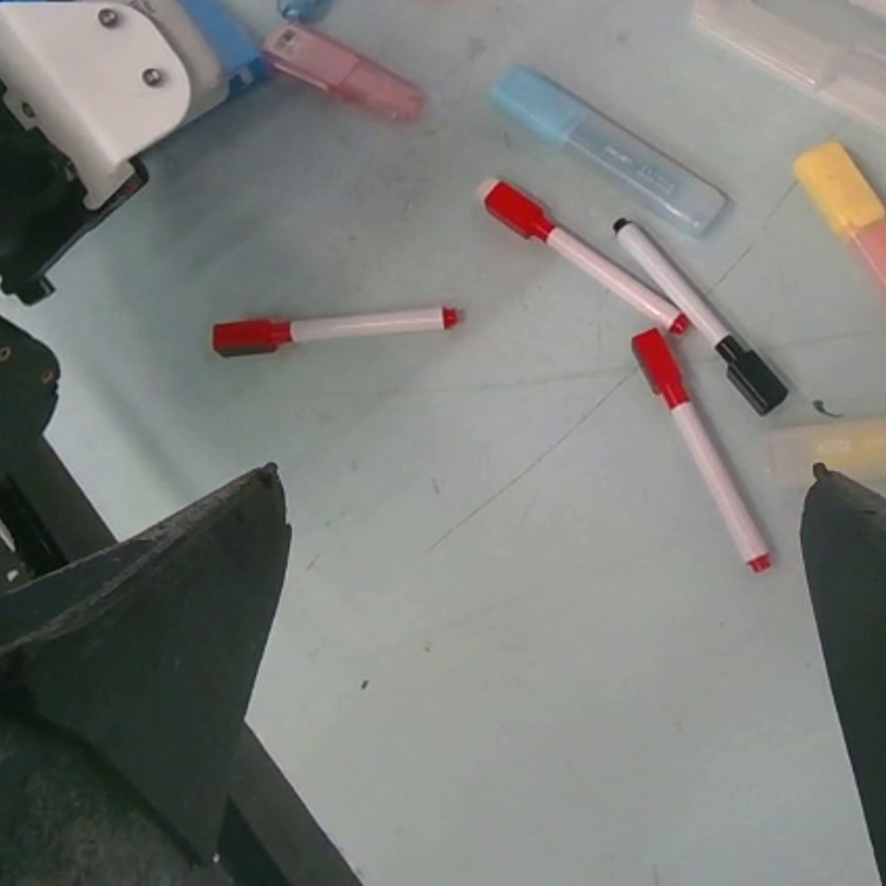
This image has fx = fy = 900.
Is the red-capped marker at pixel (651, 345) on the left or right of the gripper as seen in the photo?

Right

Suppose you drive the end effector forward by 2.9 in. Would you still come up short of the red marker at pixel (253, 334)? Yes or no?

Yes

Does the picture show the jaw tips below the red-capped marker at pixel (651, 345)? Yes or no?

Yes

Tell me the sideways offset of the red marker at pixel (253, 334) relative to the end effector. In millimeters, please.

126 mm left

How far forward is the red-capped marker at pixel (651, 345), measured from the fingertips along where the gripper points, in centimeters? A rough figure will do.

16 cm

